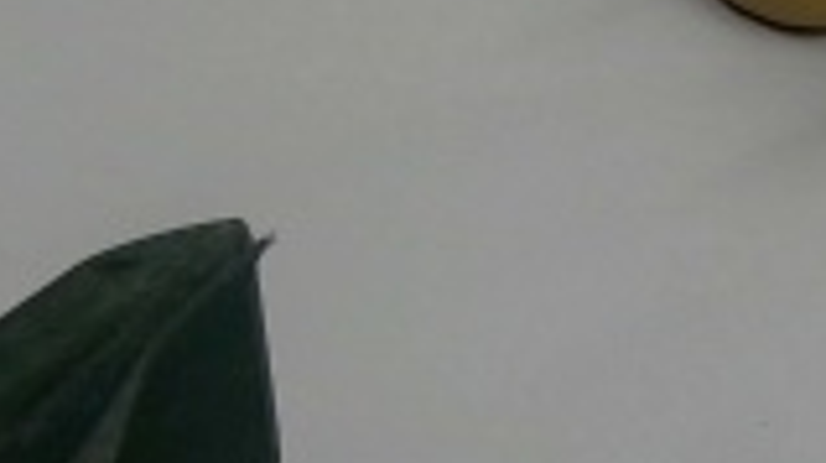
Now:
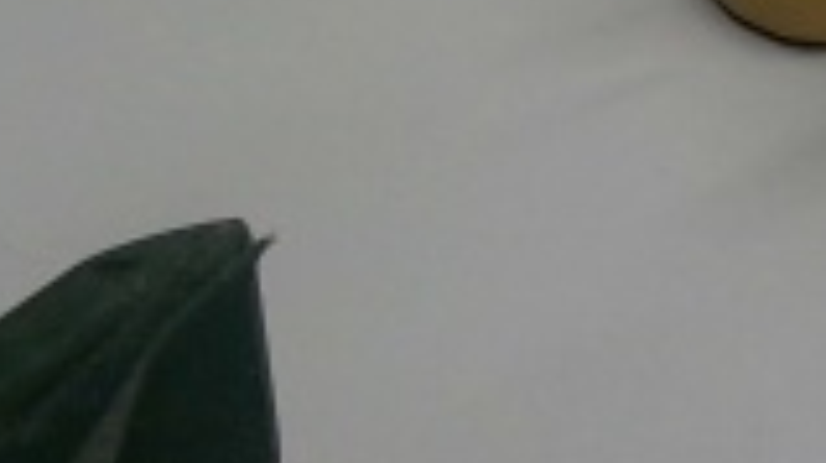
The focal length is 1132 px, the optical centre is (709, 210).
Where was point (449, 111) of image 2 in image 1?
[445, 107]
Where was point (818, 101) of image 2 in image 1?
[817, 87]
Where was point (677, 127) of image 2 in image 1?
[676, 117]
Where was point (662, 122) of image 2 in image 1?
[660, 112]
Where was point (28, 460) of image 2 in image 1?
on the gripper
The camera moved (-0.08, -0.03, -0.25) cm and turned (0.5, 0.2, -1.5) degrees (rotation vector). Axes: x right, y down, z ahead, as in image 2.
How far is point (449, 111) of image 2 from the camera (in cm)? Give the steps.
Match in image 1: (445, 107)
Lens distortion: small
Corrected for the turn = (445, 107) rotated by (-0.5, -0.2, 1.5) degrees = (444, 110)
Parallax in x = 444 - 449 = -5 px, too small to triangulate
Estimated depth: about 28.4 cm
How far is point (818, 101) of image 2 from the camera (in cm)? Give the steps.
Match in image 1: (817, 87)
Lens distortion: small
Corrected for the turn = (817, 87) rotated by (-0.5, -0.2, 1.5) degrees = (816, 100)
Parallax in x = 816 - 818 = -2 px, too small to triangulate
Estimated depth: about 30.2 cm
